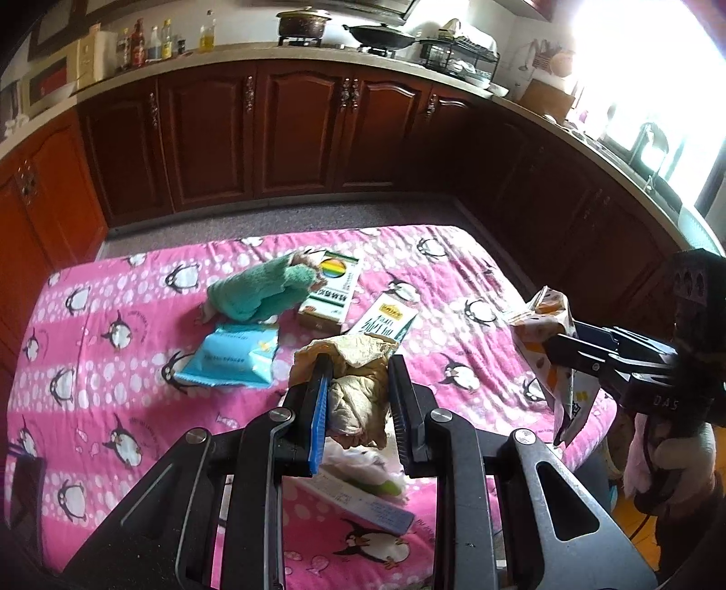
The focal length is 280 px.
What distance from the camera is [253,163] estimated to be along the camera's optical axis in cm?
107.8

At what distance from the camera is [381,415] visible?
0.353 ft

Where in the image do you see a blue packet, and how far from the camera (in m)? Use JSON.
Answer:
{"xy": [233, 356], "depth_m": 0.206}

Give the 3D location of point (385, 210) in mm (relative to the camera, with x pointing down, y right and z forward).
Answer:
(-477, 140, 1488)

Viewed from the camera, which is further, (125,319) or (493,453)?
(125,319)

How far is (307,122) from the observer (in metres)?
1.021

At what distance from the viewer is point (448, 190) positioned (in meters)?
1.636

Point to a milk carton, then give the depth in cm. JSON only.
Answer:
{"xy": [386, 317], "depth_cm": 29.7}

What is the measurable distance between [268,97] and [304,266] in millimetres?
1008

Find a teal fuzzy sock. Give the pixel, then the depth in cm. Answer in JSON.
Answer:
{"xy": [259, 293], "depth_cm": 27.2}

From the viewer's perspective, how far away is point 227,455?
6.3 cm

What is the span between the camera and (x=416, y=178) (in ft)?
4.843

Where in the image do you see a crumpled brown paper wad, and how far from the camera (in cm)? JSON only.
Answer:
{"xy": [352, 386], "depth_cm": 10.7}

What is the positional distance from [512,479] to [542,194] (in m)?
1.426

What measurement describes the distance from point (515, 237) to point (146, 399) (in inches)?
61.80

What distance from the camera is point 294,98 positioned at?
90.9 centimetres

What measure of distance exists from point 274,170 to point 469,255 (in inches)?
40.91

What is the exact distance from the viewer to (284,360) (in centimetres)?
28.6

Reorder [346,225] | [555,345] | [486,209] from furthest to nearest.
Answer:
[486,209] → [346,225] → [555,345]

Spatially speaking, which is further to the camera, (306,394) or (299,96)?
(299,96)

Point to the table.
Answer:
(90,327)

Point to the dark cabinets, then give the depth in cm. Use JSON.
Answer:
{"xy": [294, 126], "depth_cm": 101.5}

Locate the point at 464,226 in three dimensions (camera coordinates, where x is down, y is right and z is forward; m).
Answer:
(-0.417, 0.617, 1.533)
